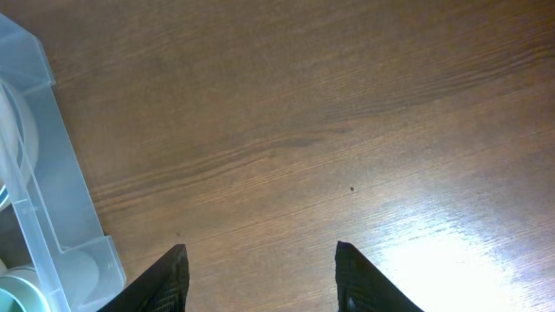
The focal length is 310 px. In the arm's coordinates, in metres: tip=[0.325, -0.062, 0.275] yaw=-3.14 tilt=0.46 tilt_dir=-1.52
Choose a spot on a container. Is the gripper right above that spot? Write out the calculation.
Container: pixel (0, 55)
Spot straight below the gripper: (261, 184)
Offset right in the image ≈ -0.291 m
Offset up in the image ≈ 0.143 m
Image right, in the arm's axes = (cos(yaw), sin(yaw)) = (cos(-3.14), sin(-3.14)) = (-1.000, -0.002)
Image up, in the arm's axes = (-sin(yaw), cos(yaw)) = (0.002, -1.000)
Move = offset right × image right + offset up × image up = -0.291 × (-1.000, -0.002) + 0.143 × (0.002, -1.000) = (0.291, -0.142) m
Goal = tip + move = (0.325, -0.062) + (0.291, -0.142) = (0.616, -0.204) m
Distance to move = √(0.291² + (-0.142)²) = 0.324 m
Lined up (within 0.02 m)? 0.324 ≥ 0.02, so no
